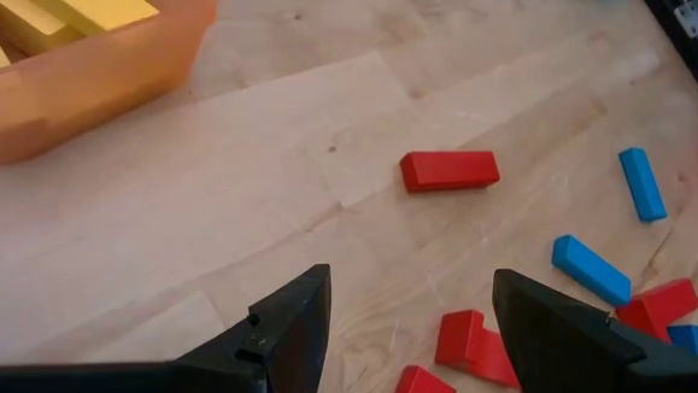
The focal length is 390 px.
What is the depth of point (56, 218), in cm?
17.6
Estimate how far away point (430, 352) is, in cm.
24.0
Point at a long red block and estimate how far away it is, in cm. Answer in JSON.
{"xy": [470, 351], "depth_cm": 22.4}
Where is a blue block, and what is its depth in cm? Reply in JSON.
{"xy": [575, 259], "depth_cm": 30.7}
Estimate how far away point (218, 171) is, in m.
0.22
